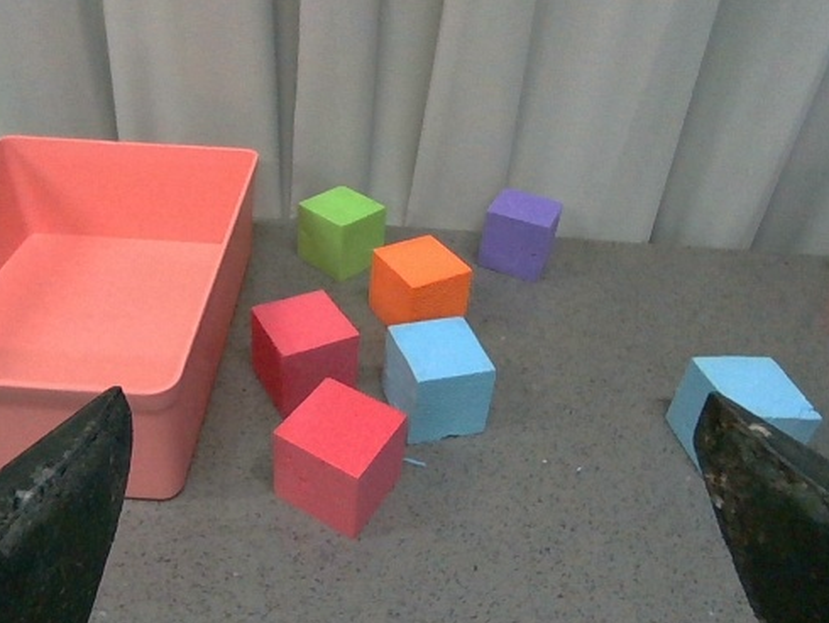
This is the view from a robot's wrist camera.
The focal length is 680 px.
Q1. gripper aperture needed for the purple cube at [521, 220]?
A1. About 6.5 cm.

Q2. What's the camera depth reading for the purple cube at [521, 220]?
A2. About 63.1 cm.

